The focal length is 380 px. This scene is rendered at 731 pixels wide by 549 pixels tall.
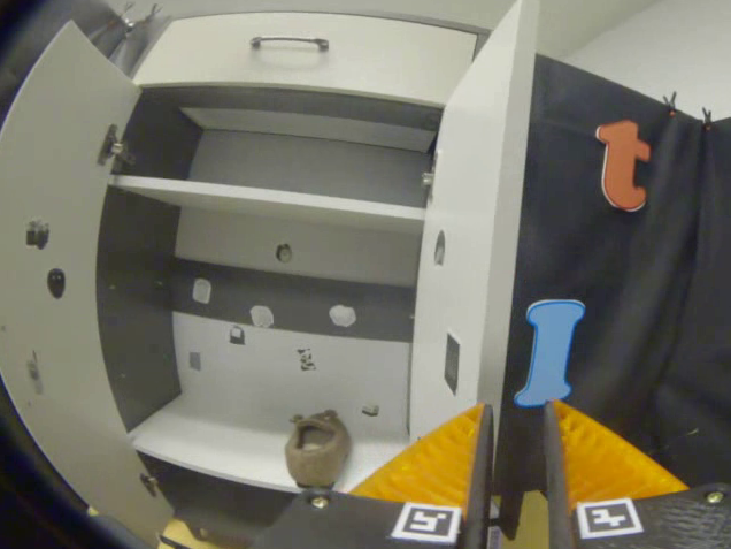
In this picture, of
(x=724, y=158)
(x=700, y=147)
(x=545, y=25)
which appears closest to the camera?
(x=724, y=158)

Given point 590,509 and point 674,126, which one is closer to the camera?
point 590,509

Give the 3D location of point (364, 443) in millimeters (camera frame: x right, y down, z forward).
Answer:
(-29, 355, 645)

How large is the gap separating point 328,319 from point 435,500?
0.64m

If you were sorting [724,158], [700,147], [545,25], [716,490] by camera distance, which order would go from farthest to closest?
[545,25] → [700,147] → [724,158] → [716,490]

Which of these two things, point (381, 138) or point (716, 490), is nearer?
point (716, 490)

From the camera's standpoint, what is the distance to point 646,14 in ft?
3.89

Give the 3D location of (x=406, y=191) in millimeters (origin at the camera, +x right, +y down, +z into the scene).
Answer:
(76, -184, 721)

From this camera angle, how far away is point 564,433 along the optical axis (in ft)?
0.35

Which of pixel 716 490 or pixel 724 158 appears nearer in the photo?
pixel 716 490

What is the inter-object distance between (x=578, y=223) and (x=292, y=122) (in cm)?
65.9

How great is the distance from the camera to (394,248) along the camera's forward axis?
71.8 cm

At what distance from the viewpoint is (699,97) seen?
85.0 centimetres

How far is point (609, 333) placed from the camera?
0.73 metres

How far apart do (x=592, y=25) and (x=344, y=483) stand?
110.03 inches

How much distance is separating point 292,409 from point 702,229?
3.894ft

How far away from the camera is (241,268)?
0.72m

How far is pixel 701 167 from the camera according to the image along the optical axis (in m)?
0.73

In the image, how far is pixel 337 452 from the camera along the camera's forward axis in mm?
514

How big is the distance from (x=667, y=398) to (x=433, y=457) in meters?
1.04

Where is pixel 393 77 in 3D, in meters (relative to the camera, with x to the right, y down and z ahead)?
(0.014, -0.285, 0.425)

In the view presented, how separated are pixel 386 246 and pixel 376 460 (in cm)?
44.6

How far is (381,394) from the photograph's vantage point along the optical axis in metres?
0.72
